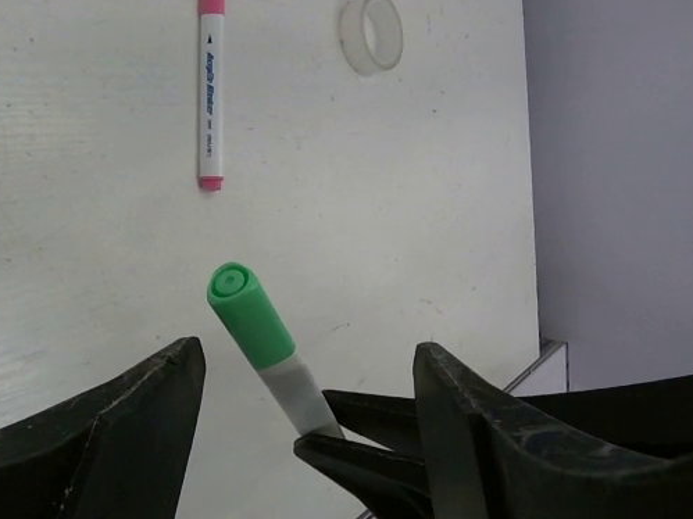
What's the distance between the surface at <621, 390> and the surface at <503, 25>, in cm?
49.2
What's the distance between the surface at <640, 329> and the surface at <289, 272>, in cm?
49.6
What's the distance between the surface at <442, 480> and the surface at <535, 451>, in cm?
3.8
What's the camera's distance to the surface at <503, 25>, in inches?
22.0
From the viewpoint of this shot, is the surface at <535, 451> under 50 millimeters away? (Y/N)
N.
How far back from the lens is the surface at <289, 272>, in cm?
35.3
